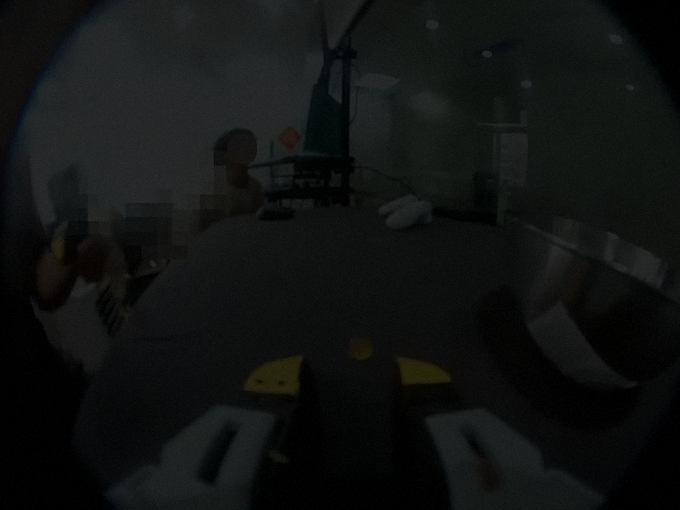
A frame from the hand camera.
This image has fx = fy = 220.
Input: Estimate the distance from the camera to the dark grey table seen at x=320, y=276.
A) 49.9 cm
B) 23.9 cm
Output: B
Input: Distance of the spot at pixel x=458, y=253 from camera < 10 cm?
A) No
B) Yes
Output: A
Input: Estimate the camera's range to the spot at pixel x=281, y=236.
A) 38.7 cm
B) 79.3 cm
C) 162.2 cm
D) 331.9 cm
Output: A
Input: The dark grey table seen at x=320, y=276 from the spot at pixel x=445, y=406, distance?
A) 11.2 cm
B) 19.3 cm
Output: B
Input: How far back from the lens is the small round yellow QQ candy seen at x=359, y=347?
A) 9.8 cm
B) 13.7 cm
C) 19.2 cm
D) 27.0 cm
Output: B
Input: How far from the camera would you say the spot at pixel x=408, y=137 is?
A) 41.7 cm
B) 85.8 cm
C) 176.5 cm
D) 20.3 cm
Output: B
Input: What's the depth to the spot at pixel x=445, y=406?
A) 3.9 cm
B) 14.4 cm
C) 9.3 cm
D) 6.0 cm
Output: D
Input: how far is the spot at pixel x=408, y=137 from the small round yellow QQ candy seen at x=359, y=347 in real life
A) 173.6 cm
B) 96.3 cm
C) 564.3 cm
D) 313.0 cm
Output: B
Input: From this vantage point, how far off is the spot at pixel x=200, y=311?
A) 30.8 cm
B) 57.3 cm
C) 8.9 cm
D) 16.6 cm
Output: D
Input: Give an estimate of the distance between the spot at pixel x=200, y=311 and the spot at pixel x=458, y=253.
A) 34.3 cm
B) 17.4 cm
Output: A
